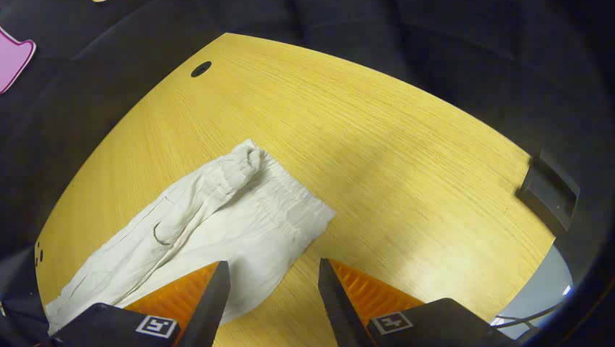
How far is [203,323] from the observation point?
2.56 inches

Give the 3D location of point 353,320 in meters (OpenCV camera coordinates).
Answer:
(0.021, 0.065, 0.073)

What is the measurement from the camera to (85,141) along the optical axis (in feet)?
1.225

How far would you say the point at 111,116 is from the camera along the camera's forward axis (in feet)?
1.305

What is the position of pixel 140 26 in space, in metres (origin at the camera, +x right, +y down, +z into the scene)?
(-0.354, -0.376, 0.316)

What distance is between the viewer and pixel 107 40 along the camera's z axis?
0.902 feet

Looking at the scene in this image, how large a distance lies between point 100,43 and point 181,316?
22.74 inches

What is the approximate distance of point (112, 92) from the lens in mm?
368

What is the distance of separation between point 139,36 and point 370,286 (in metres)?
0.618

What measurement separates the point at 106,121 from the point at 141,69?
173 millimetres

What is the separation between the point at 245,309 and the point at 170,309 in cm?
10.2

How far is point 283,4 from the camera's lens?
507 millimetres

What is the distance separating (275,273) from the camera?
164mm

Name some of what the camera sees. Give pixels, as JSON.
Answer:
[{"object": "gathered elastic waist", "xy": [274, 188]}, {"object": "dark block", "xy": [548, 191]}]

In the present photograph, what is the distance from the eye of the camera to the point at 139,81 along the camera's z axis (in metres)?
0.404

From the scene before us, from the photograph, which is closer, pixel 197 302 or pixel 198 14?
pixel 197 302
